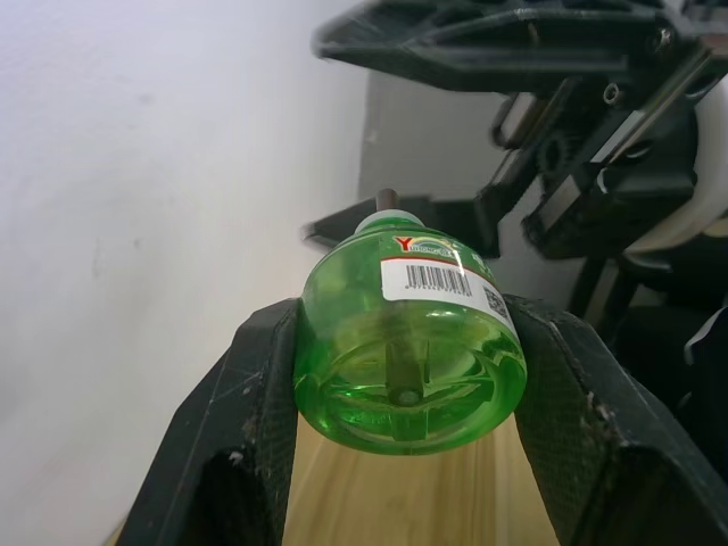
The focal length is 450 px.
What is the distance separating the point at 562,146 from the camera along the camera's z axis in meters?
0.13

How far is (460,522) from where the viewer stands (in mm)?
297

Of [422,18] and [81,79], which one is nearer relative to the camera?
[422,18]

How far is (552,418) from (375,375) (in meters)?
0.03

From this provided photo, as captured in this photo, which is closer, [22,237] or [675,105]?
[675,105]

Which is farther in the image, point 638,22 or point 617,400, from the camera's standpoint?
point 638,22

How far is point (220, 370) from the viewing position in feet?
0.23

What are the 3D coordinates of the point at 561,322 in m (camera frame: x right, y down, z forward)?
(0.035, 0.009, 0.077)

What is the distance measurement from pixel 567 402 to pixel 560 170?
0.268ft

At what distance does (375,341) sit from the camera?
7.6cm

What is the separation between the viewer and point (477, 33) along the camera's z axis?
0.08 meters

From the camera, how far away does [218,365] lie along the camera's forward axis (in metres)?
0.07

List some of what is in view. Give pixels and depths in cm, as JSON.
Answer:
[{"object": "green liquid bottle", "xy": [410, 354], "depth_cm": 7.7}]

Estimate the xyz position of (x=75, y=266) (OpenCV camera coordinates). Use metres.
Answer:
(-0.146, -0.002, 0.229)

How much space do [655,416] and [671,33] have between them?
7.8 cm

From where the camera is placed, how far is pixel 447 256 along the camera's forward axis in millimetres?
86

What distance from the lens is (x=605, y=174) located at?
0.379ft
